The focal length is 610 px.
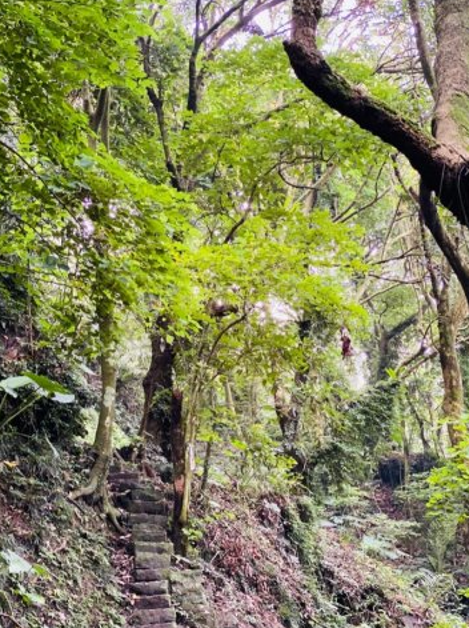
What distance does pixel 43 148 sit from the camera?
11.7 feet

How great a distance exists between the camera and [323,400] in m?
11.0

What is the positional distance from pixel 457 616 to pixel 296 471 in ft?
18.9

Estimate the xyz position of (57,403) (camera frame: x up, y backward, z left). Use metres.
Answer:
(-1.01, -6.89, 2.00)

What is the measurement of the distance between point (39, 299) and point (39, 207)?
1.54 m

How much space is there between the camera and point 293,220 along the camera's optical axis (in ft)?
25.9

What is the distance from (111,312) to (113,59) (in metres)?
1.60

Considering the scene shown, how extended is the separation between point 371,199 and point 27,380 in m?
14.4

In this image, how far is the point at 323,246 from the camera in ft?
24.1

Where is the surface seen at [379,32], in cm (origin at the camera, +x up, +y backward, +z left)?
(571, -1257, -294)

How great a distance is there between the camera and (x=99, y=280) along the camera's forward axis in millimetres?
3836

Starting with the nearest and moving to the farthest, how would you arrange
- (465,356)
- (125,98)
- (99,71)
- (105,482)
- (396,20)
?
(99,71) → (105,482) → (125,98) → (396,20) → (465,356)

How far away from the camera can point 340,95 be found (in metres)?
3.34

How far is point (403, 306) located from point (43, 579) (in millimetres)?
15974

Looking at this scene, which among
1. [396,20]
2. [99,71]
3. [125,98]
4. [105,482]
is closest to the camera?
[99,71]

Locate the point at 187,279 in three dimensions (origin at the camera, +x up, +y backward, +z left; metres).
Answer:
(0.26, -4.56, 0.35)

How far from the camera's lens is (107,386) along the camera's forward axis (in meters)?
7.84

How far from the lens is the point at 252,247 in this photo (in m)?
7.00

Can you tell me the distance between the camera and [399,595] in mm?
12532

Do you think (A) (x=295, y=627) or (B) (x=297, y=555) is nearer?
(A) (x=295, y=627)

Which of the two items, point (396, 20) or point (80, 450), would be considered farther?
point (396, 20)

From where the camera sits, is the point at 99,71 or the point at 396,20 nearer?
the point at 99,71

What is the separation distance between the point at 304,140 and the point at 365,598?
872 cm
